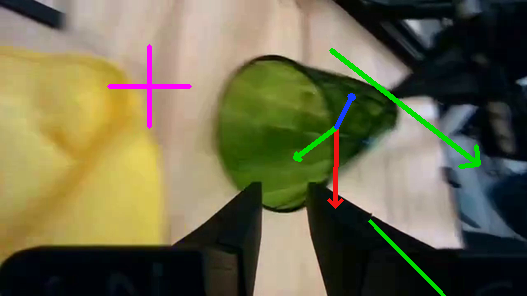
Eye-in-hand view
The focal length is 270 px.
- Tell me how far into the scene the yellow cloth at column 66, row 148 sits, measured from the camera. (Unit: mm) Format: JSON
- {"value_mm": 101}
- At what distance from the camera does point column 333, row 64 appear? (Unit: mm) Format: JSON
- {"value_mm": 316}
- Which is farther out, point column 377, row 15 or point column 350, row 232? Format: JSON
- {"value": "point column 377, row 15"}
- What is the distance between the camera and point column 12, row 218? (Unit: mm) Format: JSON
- {"value_mm": 88}
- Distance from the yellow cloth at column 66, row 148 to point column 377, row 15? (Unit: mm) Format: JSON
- {"value_mm": 419}
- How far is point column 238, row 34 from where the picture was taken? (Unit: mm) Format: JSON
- {"value_mm": 235}
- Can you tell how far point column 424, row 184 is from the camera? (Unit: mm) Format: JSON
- {"value_mm": 376}
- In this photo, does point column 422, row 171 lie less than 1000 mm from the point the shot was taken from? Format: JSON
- {"value": true}
